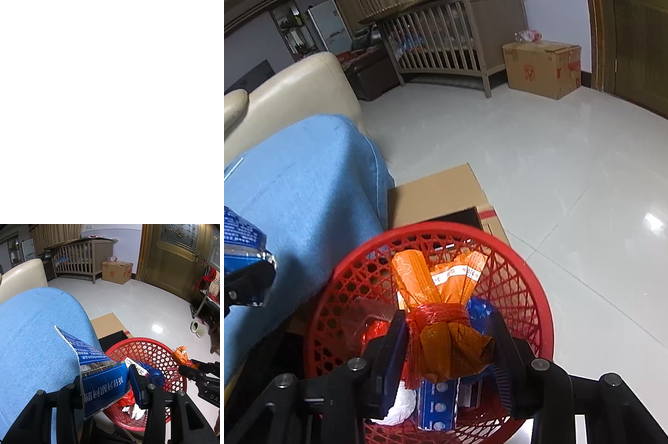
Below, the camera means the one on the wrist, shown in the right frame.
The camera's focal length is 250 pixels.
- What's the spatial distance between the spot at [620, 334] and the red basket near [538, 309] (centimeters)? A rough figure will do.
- About 65 cm.
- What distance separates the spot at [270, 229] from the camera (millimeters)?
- The camera is 275 mm from the spot at [270, 229].
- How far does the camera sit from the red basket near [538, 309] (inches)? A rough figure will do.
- The camera is 7 in from the red basket near [538, 309].
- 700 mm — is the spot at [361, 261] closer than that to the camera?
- Yes.
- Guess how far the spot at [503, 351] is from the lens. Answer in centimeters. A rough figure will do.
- It's roughly 8 cm from the lens.
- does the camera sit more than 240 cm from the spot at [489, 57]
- No.
